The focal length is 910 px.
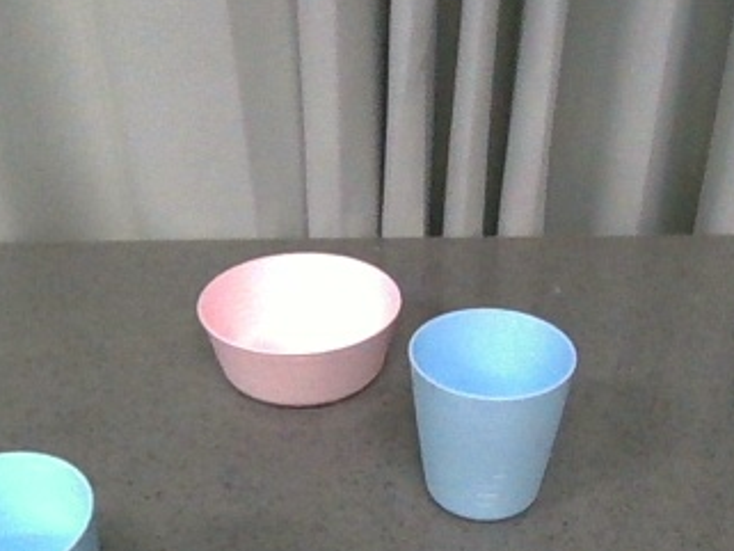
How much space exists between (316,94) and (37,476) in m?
0.380

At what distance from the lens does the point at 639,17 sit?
0.655 metres

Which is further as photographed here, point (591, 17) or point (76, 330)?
point (591, 17)

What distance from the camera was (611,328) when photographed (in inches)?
23.45

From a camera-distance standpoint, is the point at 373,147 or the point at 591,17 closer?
the point at 591,17

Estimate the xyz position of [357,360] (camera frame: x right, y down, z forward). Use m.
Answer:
(-0.005, 0.048, 0.507)

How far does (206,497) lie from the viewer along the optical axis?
0.449 meters

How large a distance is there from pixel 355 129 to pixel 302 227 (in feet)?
0.309

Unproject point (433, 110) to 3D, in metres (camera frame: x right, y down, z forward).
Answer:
(0.049, -0.120, 0.688)

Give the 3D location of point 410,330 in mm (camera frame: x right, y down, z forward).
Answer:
(28, 37, 595)

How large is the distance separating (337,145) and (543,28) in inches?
6.41

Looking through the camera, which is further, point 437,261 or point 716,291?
point 437,261

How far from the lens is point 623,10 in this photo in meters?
0.658

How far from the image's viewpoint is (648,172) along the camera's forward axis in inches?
27.93

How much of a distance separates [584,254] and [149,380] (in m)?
0.341

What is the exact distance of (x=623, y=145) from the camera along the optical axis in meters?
0.705

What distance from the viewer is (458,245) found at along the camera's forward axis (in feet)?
2.332

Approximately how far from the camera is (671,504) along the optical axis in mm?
440

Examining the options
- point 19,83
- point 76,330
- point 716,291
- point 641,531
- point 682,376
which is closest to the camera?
point 641,531

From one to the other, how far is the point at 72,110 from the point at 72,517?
413 millimetres

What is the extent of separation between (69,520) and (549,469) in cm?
24.0

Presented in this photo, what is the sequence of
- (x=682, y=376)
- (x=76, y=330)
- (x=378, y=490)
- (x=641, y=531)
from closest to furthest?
(x=641, y=531) < (x=378, y=490) < (x=682, y=376) < (x=76, y=330)

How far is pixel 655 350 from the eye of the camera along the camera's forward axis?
56.8 cm
